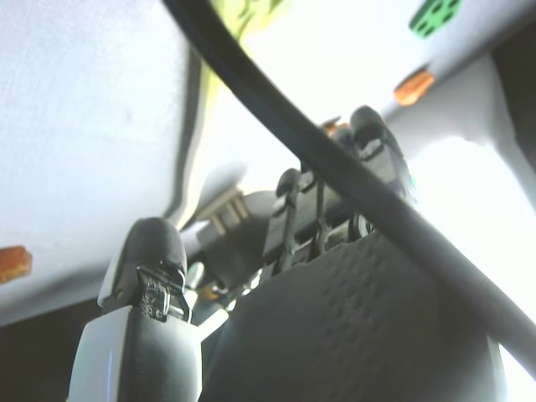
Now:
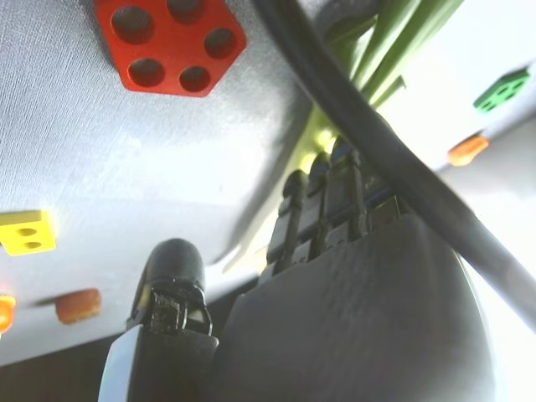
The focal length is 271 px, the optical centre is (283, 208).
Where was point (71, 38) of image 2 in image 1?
out of view
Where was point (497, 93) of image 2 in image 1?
[432, 10]
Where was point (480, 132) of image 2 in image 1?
[425, 67]
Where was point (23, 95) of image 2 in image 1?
out of view
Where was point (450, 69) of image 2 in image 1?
out of view
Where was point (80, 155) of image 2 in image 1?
out of view
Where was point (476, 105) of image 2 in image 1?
[411, 26]
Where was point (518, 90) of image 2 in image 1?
[456, 9]
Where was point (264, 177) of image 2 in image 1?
[182, 106]
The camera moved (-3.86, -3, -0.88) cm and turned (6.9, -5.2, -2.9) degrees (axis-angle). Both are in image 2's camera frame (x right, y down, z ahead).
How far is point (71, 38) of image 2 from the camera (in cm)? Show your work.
Same point in image 1: out of view, so can't triangulate
Estimated depth: about 8.9 cm
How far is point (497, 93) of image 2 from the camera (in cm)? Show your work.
Same point in image 1: (432, 10)
Lens distortion: small
Without the rotation = (432, 10) rotated by (-6.9, 5.2, 2.9) degrees = (462, 55)
Disparity in y = 55 - 93 = -38 px
Pixels from centre = 55 - 208 = -153 px
Depth = (focal length * move down - pixels from centre * move ahead) / disparity = (271 * (-3) - (-153) * (-0.88)) / (-38) = (-813 - 134.64) / (-38) = -947.64 / (-38) = 24.9 cm
